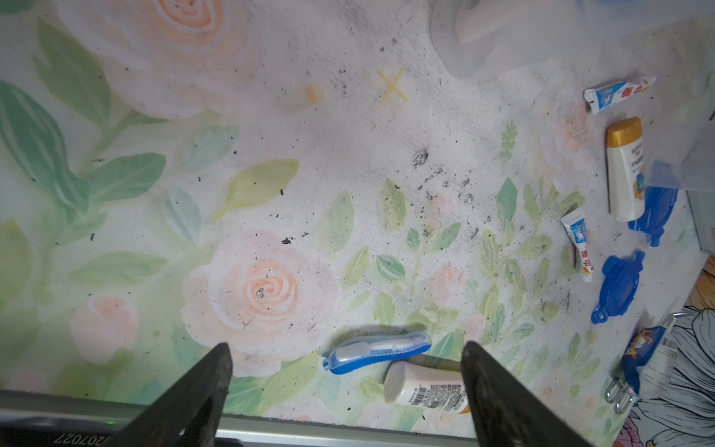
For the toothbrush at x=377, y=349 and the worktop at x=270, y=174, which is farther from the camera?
I think the toothbrush.
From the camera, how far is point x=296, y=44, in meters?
Maybe 0.165 m.
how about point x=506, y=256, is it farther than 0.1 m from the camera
yes
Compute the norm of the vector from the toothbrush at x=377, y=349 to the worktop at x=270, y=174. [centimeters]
Looks like 16.7 cm.
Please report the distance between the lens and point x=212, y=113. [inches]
It's about 6.1 in away.
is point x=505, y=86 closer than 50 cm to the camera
yes
